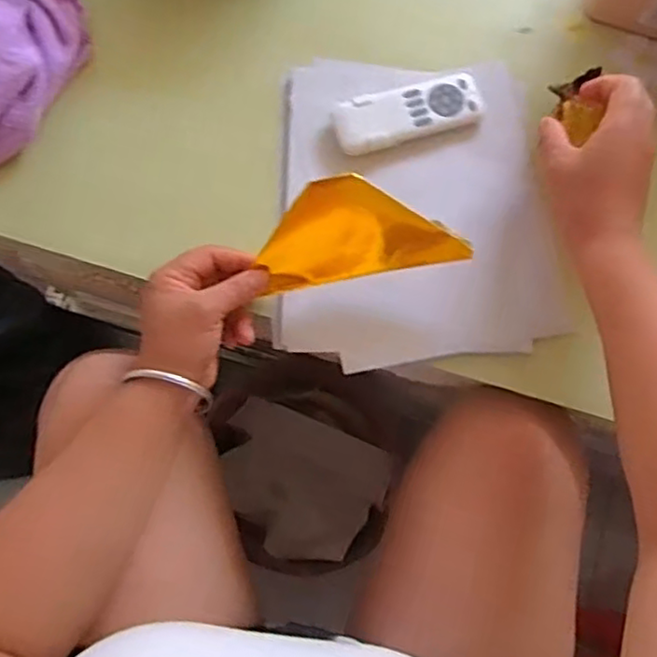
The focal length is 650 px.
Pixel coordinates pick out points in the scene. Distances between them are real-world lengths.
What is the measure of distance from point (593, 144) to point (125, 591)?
0.454 metres

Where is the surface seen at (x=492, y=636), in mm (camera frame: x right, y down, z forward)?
(118, 222, 470)

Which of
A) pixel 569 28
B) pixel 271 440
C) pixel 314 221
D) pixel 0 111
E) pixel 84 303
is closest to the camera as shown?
pixel 314 221

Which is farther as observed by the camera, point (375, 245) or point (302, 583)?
point (302, 583)

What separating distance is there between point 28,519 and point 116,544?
64 mm

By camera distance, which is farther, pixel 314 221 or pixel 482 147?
pixel 482 147

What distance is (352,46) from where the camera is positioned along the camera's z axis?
58.9cm

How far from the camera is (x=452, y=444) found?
51.7cm

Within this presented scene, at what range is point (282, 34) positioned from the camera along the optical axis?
1.933 ft

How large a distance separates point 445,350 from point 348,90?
236 mm

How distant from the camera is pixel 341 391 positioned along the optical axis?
820 mm

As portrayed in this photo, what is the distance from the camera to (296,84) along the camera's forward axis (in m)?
0.555

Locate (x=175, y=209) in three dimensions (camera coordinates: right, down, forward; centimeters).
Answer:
(-14.7, -11.4, 62.4)

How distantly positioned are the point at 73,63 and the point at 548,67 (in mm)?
412

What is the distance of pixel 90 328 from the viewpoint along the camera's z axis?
3.089ft

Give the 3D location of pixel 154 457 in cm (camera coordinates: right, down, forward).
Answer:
(-12.4, 9.2, 46.1)

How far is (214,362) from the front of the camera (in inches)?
18.65

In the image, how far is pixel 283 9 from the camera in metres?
0.589

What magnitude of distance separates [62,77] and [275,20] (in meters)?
0.193

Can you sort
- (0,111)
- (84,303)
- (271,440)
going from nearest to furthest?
(0,111) → (271,440) → (84,303)

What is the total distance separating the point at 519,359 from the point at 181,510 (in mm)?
285

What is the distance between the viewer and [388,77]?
0.556 meters
